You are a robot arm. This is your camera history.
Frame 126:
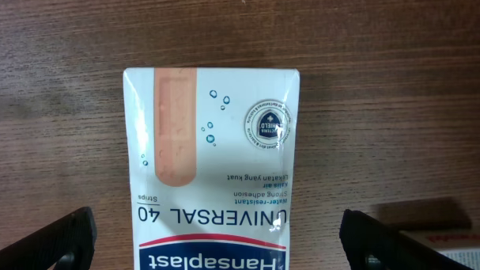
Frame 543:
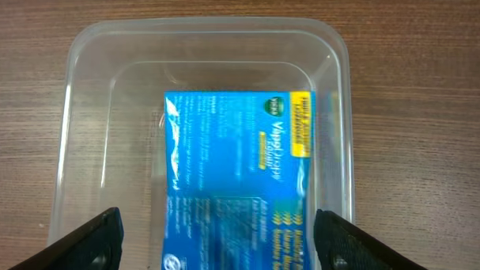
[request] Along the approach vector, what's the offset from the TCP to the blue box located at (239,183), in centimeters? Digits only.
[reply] 3.6
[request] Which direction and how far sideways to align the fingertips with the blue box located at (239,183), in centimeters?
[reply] right: 0.7
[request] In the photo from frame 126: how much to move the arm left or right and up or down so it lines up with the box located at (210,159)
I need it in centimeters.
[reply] left: 0.6 / up: 0.9
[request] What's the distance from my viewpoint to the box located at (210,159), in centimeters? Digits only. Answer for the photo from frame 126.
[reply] 11.8
